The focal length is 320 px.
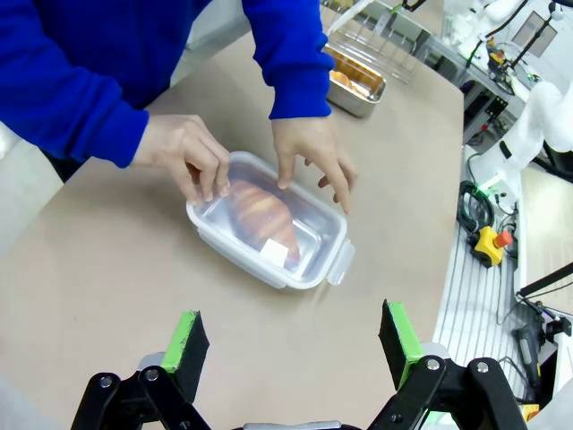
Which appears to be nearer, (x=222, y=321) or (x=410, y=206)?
(x=222, y=321)

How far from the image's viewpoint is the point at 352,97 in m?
0.602

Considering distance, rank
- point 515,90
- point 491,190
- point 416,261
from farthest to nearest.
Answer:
point 515,90, point 491,190, point 416,261

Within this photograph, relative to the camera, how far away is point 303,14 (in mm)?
368

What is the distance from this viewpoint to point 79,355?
304mm

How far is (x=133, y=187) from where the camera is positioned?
427mm

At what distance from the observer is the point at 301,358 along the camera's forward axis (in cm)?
38.5

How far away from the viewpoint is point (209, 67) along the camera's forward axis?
595 millimetres

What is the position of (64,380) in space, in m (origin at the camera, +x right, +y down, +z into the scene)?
(-0.260, 0.187, 0.283)

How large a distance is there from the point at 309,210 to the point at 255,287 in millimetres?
129

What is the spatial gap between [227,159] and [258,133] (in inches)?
7.16

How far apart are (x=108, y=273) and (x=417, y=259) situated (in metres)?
0.470

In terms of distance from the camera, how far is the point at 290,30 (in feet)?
1.210

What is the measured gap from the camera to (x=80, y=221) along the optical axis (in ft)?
1.241

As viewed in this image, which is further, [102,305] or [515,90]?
[515,90]

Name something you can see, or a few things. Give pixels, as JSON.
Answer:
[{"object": "clear lid", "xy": [309, 234]}]

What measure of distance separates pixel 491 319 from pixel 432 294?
13.86 inches

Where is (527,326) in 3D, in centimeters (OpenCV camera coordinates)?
(64.1, 28.3, 66.2)
